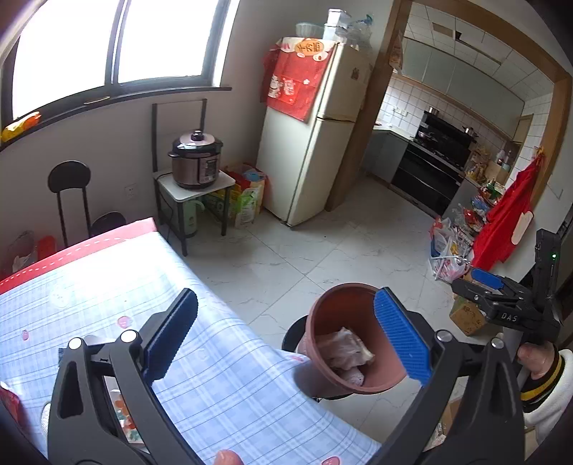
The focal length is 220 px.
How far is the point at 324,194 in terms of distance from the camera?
1.83m

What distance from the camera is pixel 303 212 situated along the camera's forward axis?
5.637ft

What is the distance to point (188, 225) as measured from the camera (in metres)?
1.34

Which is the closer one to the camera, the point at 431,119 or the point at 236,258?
the point at 236,258

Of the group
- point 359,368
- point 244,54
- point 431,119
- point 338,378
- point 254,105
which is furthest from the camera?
point 431,119

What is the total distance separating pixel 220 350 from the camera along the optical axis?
0.875ft

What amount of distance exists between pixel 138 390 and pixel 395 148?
3.25 meters

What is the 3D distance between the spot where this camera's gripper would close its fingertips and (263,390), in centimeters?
20.5

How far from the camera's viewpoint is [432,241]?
6.592ft

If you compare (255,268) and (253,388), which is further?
(255,268)

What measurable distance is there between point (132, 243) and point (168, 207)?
1024 millimetres

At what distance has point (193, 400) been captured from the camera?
0.699 ft

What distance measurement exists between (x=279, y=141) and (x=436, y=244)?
183.8 centimetres

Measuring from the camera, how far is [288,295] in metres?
1.25

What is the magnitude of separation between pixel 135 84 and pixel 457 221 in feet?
10.57

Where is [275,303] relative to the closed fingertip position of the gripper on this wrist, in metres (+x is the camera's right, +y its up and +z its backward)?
(-0.063, -0.385, -1.062)

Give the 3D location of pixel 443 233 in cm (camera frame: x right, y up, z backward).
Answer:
(165.8, -4.7, -191.4)

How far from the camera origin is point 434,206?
2571 mm

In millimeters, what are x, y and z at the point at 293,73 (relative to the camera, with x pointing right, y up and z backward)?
(42, 992, -1151)

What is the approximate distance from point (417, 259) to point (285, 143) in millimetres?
1564

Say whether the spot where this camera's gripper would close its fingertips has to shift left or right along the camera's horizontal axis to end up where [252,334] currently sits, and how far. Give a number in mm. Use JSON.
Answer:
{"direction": "left", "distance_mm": 51}

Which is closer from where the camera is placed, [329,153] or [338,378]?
[338,378]

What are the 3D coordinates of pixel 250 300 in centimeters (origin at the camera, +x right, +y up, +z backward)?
(-20.0, -39.4, -117.2)

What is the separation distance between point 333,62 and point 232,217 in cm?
122.5

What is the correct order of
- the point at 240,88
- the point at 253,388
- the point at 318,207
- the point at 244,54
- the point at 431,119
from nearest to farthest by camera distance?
the point at 253,388, the point at 244,54, the point at 240,88, the point at 318,207, the point at 431,119

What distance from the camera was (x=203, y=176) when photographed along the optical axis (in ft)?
3.46

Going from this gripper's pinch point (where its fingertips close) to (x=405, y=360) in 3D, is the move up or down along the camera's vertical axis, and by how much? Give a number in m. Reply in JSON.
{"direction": "down", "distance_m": 0.022}
